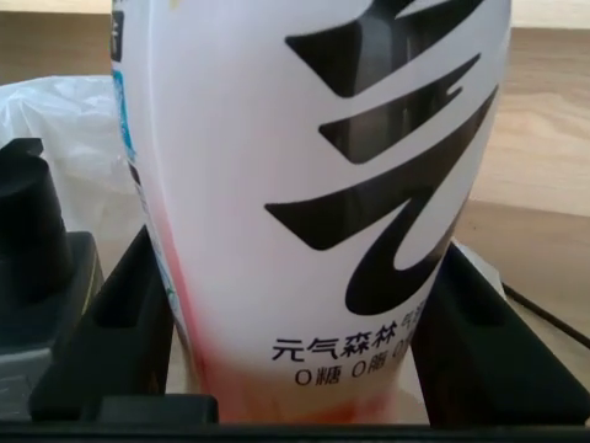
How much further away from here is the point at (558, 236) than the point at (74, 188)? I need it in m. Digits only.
0.167

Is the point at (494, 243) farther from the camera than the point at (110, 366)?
yes

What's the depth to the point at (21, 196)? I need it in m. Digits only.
0.085

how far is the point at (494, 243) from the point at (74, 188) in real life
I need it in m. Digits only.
0.316

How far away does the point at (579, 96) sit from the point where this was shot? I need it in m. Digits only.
0.356

